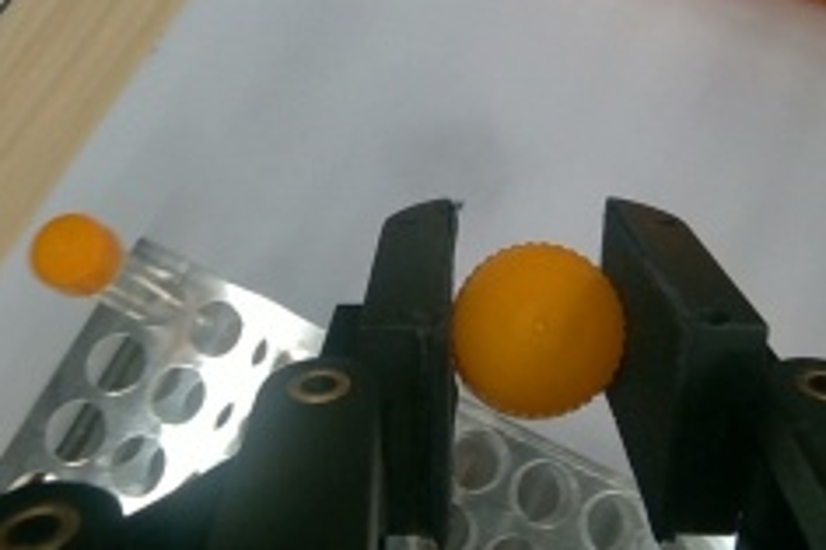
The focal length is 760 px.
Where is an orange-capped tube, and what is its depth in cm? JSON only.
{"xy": [540, 331], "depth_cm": 8.4}
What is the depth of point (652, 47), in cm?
36.5
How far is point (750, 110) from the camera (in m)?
0.354
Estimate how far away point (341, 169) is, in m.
0.345
